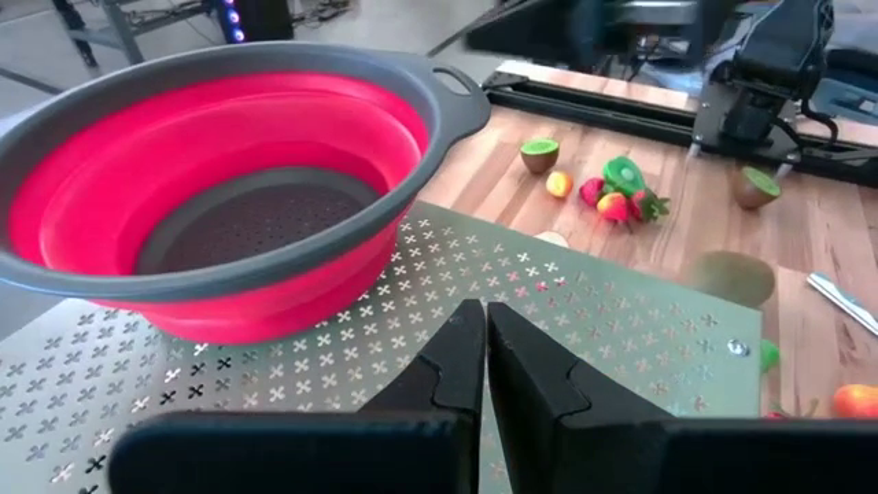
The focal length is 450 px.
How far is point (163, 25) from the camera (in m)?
2.977
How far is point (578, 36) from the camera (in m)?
0.261
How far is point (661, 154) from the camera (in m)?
0.604
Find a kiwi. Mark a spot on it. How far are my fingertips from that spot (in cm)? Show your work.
Where the fingertips would meet: at (482, 328), depth: about 11.0 cm
Kiwi: at (541, 150), depth: about 55.0 cm
Forward = object depth - fingertip depth = 55.0 - 11.0 = 44.0 cm
Right of the fingertips: about 11.3 cm
Down from the fingertips: about -14.3 cm
Distance = sqrt(forward^2 + right^2 + down^2) = sqrt(44.0^2 + 11.3^2 + (-14.3)^2) = 47.6 cm
